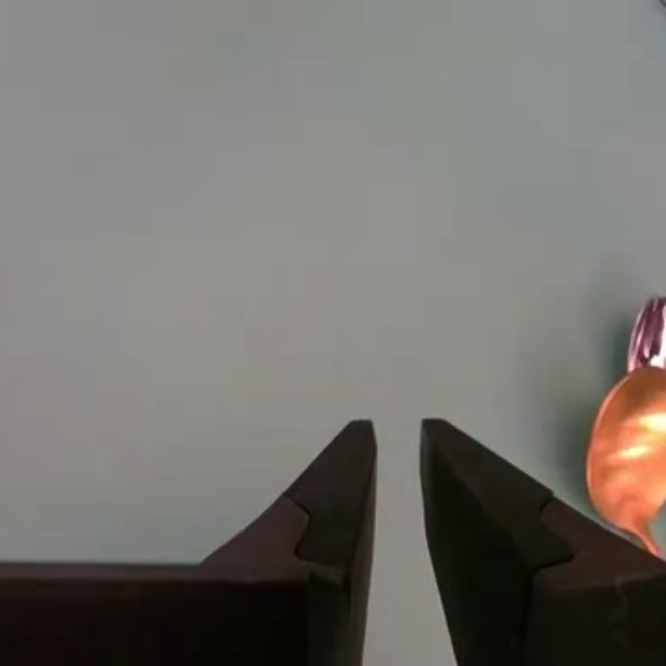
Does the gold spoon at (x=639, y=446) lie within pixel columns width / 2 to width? yes
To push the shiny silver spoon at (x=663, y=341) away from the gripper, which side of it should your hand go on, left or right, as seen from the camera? left
